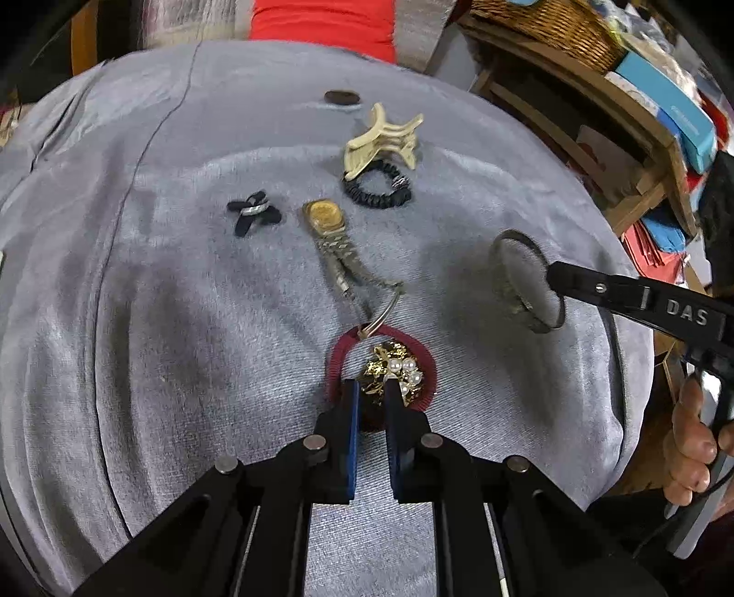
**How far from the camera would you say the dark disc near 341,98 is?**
26.1 centimeters

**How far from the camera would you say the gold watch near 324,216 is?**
16.1 centimeters

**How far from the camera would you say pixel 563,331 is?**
17.4 centimeters

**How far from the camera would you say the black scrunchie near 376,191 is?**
19.0 centimeters

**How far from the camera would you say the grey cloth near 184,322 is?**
12.1 centimeters

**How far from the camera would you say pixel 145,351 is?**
10.7 centimeters

